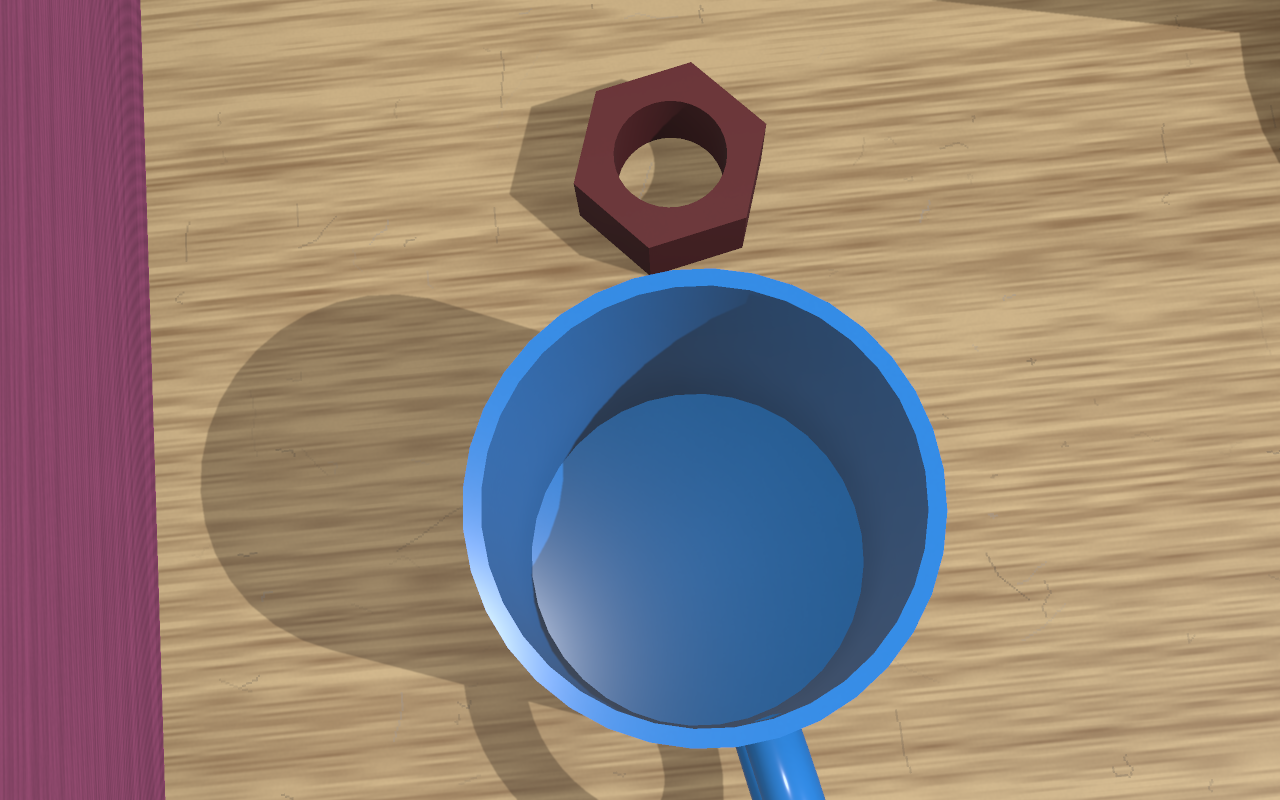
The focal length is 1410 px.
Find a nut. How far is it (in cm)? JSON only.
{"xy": [651, 119], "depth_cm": 31.9}
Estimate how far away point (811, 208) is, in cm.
32.6
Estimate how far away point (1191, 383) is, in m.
0.315
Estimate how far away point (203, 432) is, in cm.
31.8
